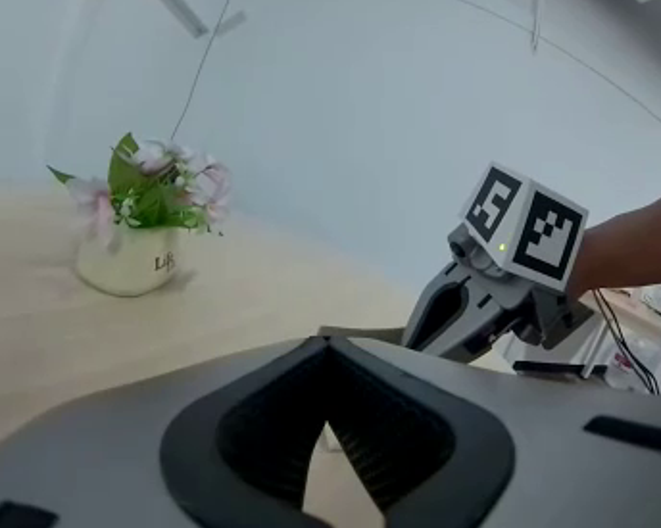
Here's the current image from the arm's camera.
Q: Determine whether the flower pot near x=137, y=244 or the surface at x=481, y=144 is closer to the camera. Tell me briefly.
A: The flower pot near x=137, y=244.
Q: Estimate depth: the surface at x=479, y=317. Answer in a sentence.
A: I'd estimate 230 mm.
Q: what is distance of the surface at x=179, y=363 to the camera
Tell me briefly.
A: 253 mm or so.
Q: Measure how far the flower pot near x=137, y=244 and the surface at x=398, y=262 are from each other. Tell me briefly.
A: Roughly 1477 mm in a straight line.
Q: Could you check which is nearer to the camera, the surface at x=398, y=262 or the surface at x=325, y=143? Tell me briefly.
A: The surface at x=325, y=143.
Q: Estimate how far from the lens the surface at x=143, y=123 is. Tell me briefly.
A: Around 1025 mm.
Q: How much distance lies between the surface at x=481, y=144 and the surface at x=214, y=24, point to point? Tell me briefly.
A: About 1602 mm.
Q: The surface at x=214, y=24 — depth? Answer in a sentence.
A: The camera is 1070 mm from the surface at x=214, y=24.
